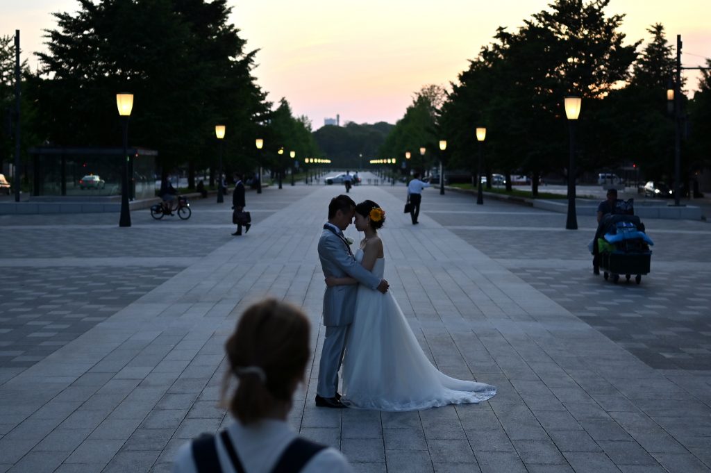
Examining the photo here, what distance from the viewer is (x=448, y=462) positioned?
5.27 meters

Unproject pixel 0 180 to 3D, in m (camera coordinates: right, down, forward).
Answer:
(-22.54, -3.53, 55.34)

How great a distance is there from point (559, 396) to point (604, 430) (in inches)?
36.4

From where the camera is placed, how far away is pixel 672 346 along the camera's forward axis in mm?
8789

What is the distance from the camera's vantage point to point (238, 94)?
175 ft

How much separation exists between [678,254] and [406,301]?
29.7 feet

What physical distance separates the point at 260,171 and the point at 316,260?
144 ft

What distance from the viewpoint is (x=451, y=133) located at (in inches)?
2589

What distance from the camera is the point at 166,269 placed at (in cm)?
1507

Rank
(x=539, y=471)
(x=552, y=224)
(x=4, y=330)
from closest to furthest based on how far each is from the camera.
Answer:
(x=539, y=471) → (x=4, y=330) → (x=552, y=224)

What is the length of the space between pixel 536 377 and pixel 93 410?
3.65 meters

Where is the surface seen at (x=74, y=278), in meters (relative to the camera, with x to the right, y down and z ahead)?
(-4.44, 0.67, 13.78)

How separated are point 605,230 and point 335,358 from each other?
8.65m

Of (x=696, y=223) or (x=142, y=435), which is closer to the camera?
(x=142, y=435)

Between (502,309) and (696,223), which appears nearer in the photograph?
(502,309)

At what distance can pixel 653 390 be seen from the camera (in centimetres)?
703

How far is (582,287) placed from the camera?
13227mm

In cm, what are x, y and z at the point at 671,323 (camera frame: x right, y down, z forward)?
(367, 101, 1014)

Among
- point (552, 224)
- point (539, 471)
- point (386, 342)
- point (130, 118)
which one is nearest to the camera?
point (539, 471)

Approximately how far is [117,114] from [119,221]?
1803 centimetres

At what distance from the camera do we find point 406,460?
5.28 m

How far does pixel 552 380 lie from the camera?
7.37 metres
